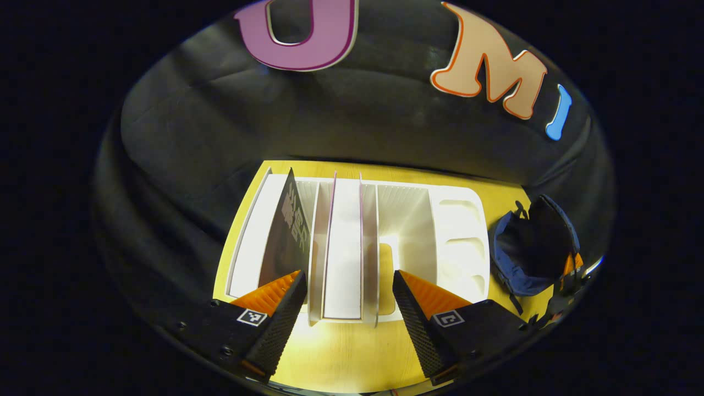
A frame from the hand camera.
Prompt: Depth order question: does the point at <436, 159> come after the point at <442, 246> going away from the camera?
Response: Yes.

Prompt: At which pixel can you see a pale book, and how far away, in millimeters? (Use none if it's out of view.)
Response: <343, 247>, 141 millimetres

